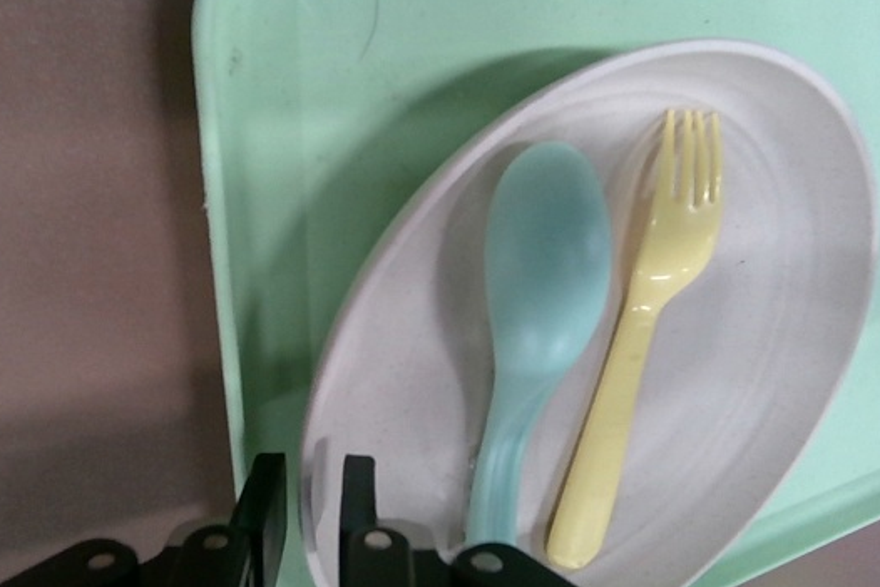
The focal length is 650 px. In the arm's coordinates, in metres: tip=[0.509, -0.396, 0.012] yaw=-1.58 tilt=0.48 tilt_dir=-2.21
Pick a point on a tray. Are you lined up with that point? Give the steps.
Tray: pixel (380, 10)
Spot straight below the gripper: (314, 523)
Error right in the image: about 0.023 m
Error up in the image: about 0.120 m
Image right, in the arm's axes = (cos(yaw), sin(yaw)) = (cos(-1.58), sin(-1.58)) = (-0.009, -1.000)
Image up, in the arm's axes = (-sin(yaw), cos(yaw)) = (1.000, -0.009)
Move = error right * image right + error up * image up = 0.023 * (-0.009, -1.000) + 0.120 * (1.000, -0.009) = (0.120, -0.024) m
Target = tip + move = (0.509, -0.396) + (0.120, -0.024) = (0.629, -0.420) m
Length of the move = sqrt(0.120^2 + (-0.024)^2) = 0.122 m
Lined up (within 0.02 m)? 0.122 >= 0.02, so no
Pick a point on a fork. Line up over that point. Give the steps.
Fork: pixel (681, 229)
Spot straight below the gripper: (314, 523)
Error right in the image: about 0.100 m
Error up in the image: about 0.067 m
Image right, in the arm's axes = (cos(yaw), sin(yaw)) = (cos(-1.58), sin(-1.58)) = (-0.009, -1.000)
Image up, in the arm's axes = (-sin(yaw), cos(yaw)) = (1.000, -0.009)
Move = error right * image right + error up * image up = 0.100 * (-0.009, -1.000) + 0.067 * (1.000, -0.009) = (0.066, -0.101) m
Target = tip + move = (0.509, -0.396) + (0.066, -0.101) = (0.575, -0.497) m
Length of the move = sqrt(0.066^2 + (-0.101)^2) = 0.121 m
Already lined up (within 0.02 m)? 0.121 >= 0.02, so no
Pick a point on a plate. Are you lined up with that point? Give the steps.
Plate: pixel (753, 347)
Spot straight below the gripper: (314, 523)
Error right in the image: about 0.156 m
Error up in the image: about 0.016 m
Image right, in the arm's axes = (cos(yaw), sin(yaw)) = (cos(-1.58), sin(-1.58)) = (-0.009, -1.000)
Image up, in the arm's axes = (-sin(yaw), cos(yaw)) = (1.000, -0.009)
Move = error right * image right + error up * image up = 0.156 * (-0.009, -1.000) + 0.016 * (1.000, -0.009) = (0.015, -0.156) m
Target = tip + move = (0.509, -0.396) + (0.015, -0.156) = (0.524, -0.552) m
Length of the move = sqrt(0.015^2 + (-0.156)^2) = 0.157 m
Lined up (within 0.02 m)? 0.157 >= 0.02, so no
